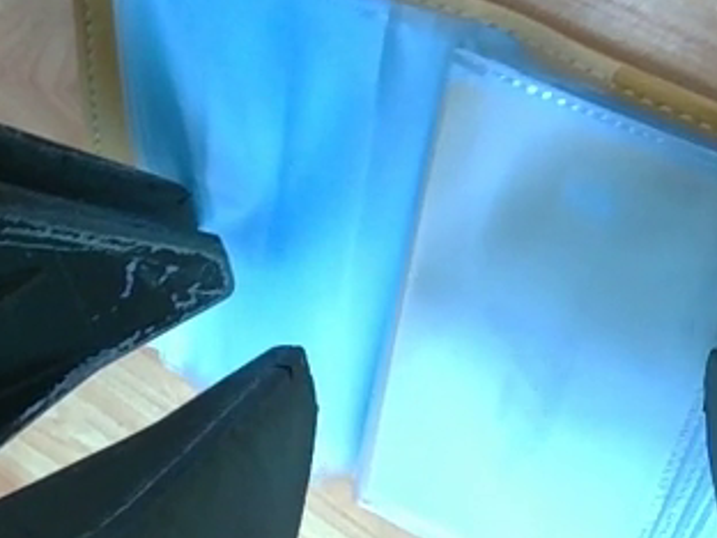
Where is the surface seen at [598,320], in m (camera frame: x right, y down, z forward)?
(0.038, 0.008, 0.152)

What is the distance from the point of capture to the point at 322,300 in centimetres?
18.7

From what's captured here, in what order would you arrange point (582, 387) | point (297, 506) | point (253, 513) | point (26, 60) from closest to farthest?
1. point (253, 513)
2. point (297, 506)
3. point (582, 387)
4. point (26, 60)

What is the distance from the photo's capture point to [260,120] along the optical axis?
17.5cm

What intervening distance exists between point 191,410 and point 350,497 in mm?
105

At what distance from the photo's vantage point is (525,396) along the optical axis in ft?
0.541

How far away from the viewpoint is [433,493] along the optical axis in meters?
0.185

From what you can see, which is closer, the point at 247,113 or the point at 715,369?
the point at 715,369

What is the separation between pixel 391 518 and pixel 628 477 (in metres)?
0.052

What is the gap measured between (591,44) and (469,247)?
0.123ft

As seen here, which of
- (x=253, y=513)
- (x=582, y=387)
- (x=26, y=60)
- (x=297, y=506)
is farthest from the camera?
(x=26, y=60)

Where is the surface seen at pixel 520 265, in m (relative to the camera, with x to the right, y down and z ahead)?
(0.026, -0.001, 0.156)

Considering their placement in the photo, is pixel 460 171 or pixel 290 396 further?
pixel 460 171

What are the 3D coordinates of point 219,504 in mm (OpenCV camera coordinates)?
(-13, 24, 104)

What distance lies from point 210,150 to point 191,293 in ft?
0.085

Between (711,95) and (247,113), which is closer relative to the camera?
(711,95)

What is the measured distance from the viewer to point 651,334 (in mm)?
148

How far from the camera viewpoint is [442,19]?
0.153 metres

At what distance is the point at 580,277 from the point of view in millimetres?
151

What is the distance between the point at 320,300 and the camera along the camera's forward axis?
187 millimetres

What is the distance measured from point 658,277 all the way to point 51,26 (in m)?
0.136

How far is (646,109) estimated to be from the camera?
0.463ft

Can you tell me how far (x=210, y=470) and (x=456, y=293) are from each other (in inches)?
2.83
